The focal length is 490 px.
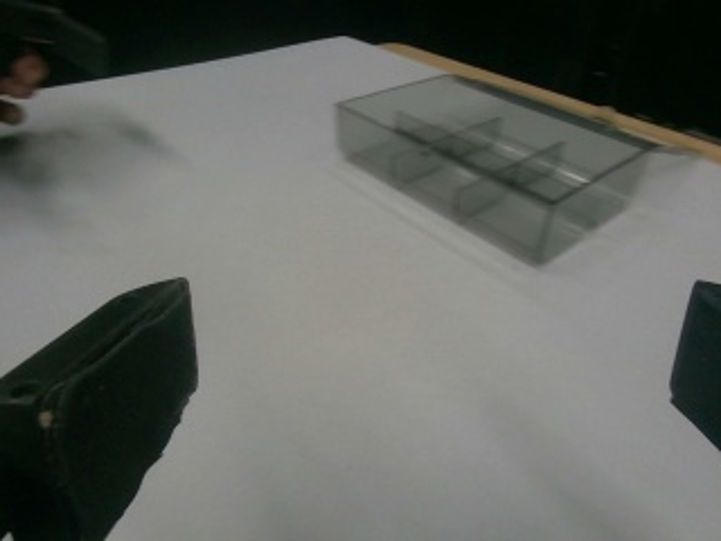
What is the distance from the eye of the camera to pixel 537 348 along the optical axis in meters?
0.234

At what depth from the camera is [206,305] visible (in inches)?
10.10

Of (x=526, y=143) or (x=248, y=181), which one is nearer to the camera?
(x=248, y=181)

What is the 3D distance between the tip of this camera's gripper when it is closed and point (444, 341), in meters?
0.131

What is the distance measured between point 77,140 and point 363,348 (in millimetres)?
319

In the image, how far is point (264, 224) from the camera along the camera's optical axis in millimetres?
314

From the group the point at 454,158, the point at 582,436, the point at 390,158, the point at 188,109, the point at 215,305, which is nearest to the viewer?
the point at 582,436

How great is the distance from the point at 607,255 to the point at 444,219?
10.2 cm

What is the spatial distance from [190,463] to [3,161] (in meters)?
0.318

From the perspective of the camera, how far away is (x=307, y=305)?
0.257m

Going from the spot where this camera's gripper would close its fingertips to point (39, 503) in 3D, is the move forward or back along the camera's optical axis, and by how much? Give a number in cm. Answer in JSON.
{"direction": "back", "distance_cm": 5.4}

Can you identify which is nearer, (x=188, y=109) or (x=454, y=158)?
(x=454, y=158)

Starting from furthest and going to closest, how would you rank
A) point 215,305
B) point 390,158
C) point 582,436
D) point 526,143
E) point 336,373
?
point 526,143 → point 390,158 → point 215,305 → point 336,373 → point 582,436

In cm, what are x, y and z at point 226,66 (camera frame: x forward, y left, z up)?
(56.5, 15.3, 23.3)

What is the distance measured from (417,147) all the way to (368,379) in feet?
0.515

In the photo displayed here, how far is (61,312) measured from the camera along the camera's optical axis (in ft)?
0.828

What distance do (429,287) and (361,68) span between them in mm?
384

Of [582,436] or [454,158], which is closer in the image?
[582,436]

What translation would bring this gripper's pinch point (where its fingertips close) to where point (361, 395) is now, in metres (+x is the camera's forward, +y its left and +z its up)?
(0.101, 0.013, -0.048)

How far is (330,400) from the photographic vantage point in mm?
211

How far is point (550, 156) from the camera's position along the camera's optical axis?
0.371 meters

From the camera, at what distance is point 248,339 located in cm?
23.8

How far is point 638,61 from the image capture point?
1386 mm

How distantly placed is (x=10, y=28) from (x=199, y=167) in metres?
0.137

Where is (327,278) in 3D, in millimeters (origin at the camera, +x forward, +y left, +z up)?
(274, 18, -4)

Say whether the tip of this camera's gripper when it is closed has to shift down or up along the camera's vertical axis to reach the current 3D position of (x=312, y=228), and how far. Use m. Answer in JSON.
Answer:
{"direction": "up", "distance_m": 0.033}

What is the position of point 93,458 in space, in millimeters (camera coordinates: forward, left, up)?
(62, 33, -23)
